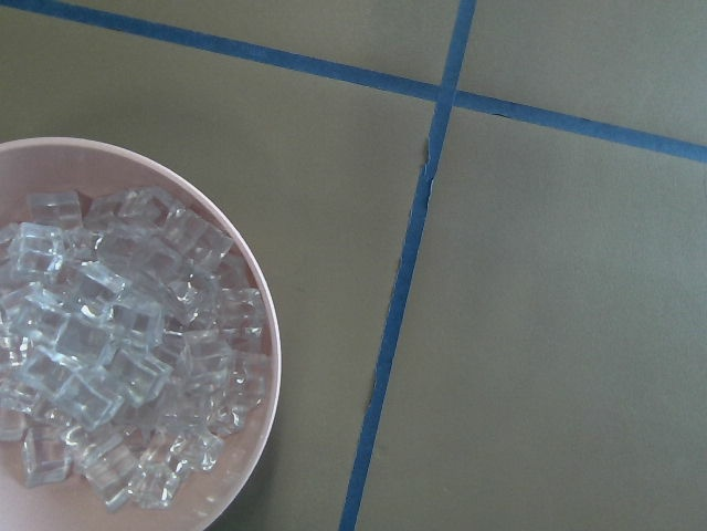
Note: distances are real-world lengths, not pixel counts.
Prompt: Calculate the distance from the spot at x=671, y=414 to the spot at x=255, y=378.
Response: 26.3 cm

Prompt: What is the distance between the camera and the spot at x=255, y=378?
Response: 27.0 cm

Prompt: The spot at x=140, y=164 is it farther from camera than the spot at x=665, y=512? Write 1 for yes and 0 for no.
Response: 0

Prompt: i need the depth for the spot at x=411, y=75
Response: 32.2 cm

